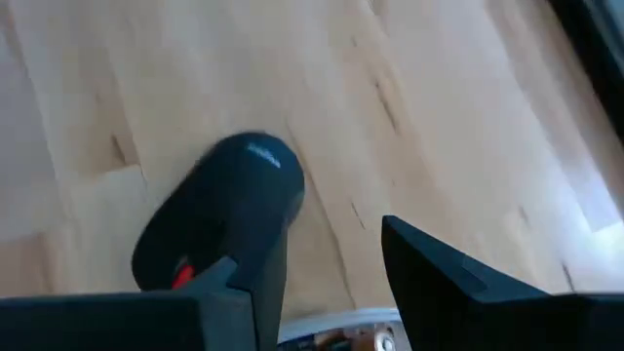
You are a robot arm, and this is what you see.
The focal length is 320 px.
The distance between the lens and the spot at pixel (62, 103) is 0.180 m.
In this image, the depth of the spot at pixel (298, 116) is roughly 0.199 m.
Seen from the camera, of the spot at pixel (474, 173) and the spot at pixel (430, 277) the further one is the spot at pixel (474, 173).
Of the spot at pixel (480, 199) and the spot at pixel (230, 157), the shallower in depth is the spot at pixel (230, 157).
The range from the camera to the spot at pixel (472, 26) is 0.231 m.
